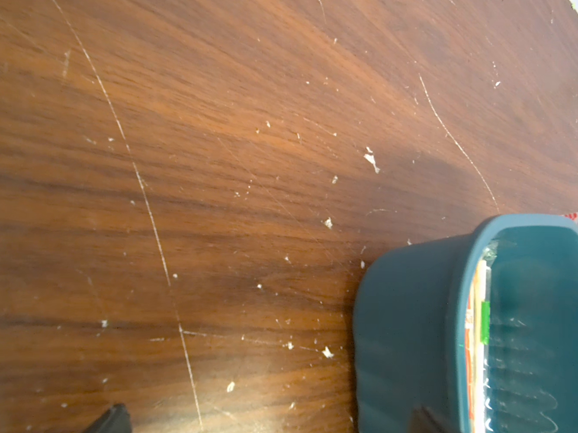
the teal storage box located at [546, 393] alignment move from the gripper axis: right by 0.19 meters and down by 0.09 meters
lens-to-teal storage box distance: 0.20 meters
